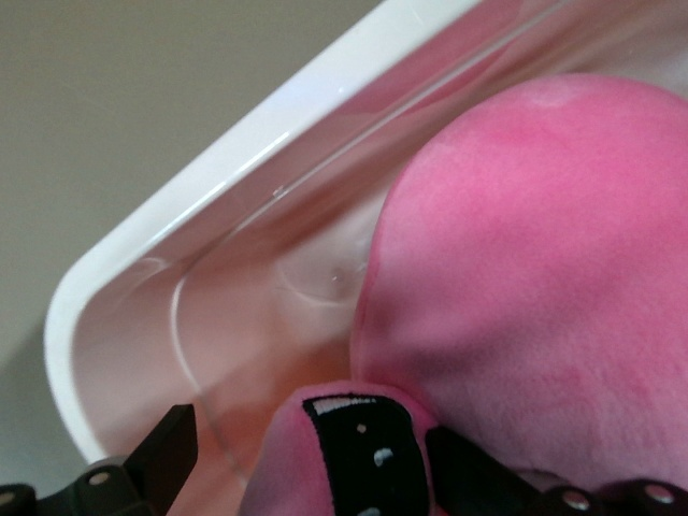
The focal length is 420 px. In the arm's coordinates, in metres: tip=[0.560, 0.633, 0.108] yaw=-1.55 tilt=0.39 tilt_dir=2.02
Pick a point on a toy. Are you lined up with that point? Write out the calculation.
Toy: at (521, 323)
Spot straight below the gripper: (319, 411)
Offset right in the image ~ 0.070 m
Offset up in the image ~ 0.047 m
Image right, in the arm's axes = (cos(yaw), sin(yaw)) = (cos(-1.55), sin(-1.55)) = (0.021, -1.000)
Image up, in the arm's axes = (-sin(yaw), cos(yaw)) = (1.000, 0.021)
Move = offset right * image right + offset up * image up = 0.070 * (0.021, -1.000) + 0.047 * (1.000, 0.021) = (0.048, -0.069) m
Target = tip + move = (0.560, 0.633) + (0.048, -0.069) = (0.608, 0.564) m
Distance to move = sqrt(0.048**2 + (-0.069)**2) = 0.084 m
Lined up (within 0.02 m)? 0.084 >= 0.02, so no
